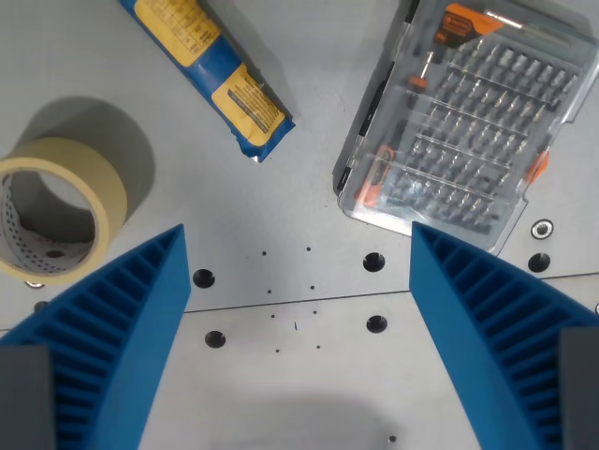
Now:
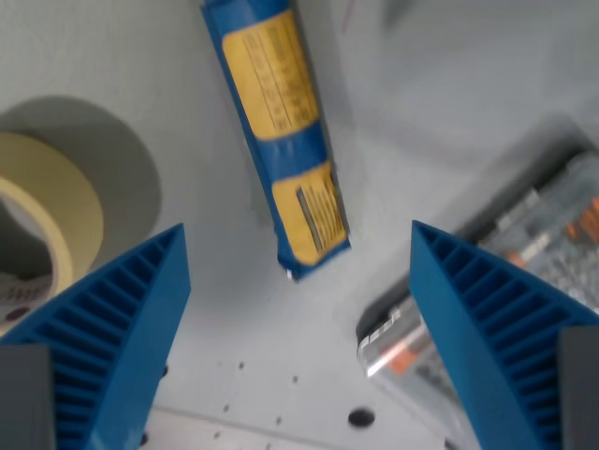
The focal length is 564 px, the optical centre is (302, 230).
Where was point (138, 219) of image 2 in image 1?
[143, 168]
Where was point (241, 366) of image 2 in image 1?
[263, 253]
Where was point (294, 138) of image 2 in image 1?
[209, 55]
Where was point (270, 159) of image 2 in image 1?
[200, 78]
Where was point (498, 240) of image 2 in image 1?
[398, 72]
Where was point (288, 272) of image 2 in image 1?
[255, 158]
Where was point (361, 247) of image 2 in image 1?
[305, 122]
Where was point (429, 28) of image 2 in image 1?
out of view
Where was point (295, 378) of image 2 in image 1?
[308, 248]
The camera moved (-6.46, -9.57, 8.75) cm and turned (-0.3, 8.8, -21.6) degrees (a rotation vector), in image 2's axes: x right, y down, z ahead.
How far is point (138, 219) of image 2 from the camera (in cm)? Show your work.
In image 1: (143, 168)
Lens distortion: small
With the camera's turn undone = (143, 168) rotated by (0.3, -8.8, 21.6) degrees = (84, 88)
Parallax in y = 88 − 219 = -131 px
Pixels from centre = 88 − 230 = -142 px
Depth = (focal length × move down − pixels from centre × move ahead) / parallax = (564 × (-9.57) − (-142) × 8.75) / (-131) = (-5397.48 − (-1242.5)) / (-131) = -4154.98 / (-131) = 31.7 cm
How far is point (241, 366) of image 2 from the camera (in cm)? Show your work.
In image 1: (263, 253)
Lens distortion: small
With the camera's turn undone = (263, 253) rotated by (0.3, -8.8, 21.6) degrees = (171, 218)
Parallax in y = 218 − 366 = -148 px
Pixels from centre = 218 − 230 = -12 px
Depth = (focal length × move down − pixels from centre × move ahead) / parallax = (564 × (-9.57) − (-12) × 8.75) / (-148) = (-5397.48 − (-105)) / (-148) = -5292.48 / (-148) = 35.8 cm
